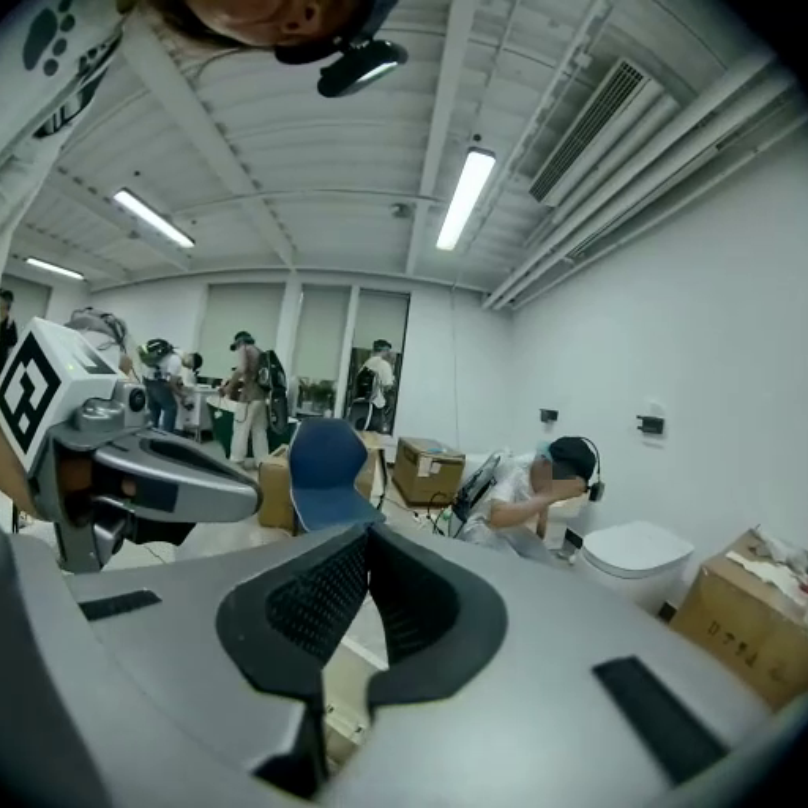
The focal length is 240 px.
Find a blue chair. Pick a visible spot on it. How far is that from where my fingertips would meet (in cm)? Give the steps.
Where the fingertips would meet: pixel (356, 522), depth ≈ 10.7 cm
Blue chair: pixel (330, 463), depth ≈ 133.3 cm
Ahead = object depth - fingertip depth = 133.3 - 10.7 = 122.6 cm
Right of the fingertips ≈ -22.3 cm
Down from the fingertips ≈ 25.3 cm
Straight-line distance = √(ahead² + right² + down²) = √(122.6² + (-22.3)² + 25.3²) = 127.2 cm
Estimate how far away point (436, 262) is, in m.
2.991
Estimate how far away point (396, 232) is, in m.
2.509
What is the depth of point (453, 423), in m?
3.390
